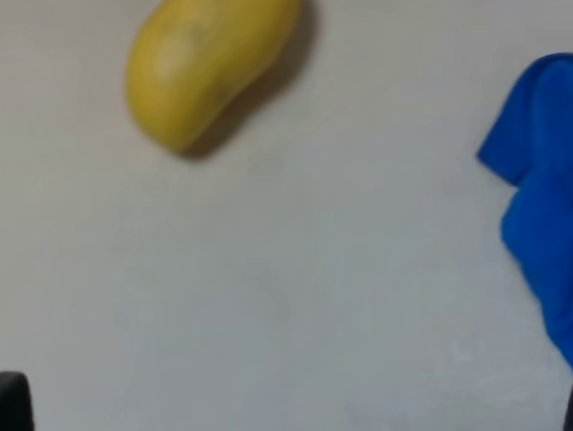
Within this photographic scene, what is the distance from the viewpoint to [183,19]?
0.368 metres

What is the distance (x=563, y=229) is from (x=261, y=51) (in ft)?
0.577

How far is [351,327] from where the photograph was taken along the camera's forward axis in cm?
39.9

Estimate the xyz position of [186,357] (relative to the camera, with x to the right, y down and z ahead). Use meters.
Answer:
(-0.054, 0.077, 0.395)

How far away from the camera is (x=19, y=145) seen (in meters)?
0.416

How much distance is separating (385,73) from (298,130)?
61 mm

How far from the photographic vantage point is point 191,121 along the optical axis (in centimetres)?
38.3

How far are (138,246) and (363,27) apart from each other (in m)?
0.181

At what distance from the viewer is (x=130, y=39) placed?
16.88 inches

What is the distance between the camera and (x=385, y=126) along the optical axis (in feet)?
1.380

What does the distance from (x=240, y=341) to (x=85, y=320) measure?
0.282 feet

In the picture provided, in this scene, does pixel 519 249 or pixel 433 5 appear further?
pixel 433 5

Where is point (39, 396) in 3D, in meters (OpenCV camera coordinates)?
(-0.132, 0.097, 0.390)

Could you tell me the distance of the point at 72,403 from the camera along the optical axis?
39.0 cm

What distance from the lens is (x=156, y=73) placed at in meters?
0.369

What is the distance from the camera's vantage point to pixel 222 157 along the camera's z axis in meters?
0.416

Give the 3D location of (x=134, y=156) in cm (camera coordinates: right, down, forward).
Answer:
(-8.6, -3.4, 41.5)

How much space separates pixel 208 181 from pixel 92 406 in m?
0.137

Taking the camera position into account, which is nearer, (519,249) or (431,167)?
(519,249)

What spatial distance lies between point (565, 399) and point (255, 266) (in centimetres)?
17.9
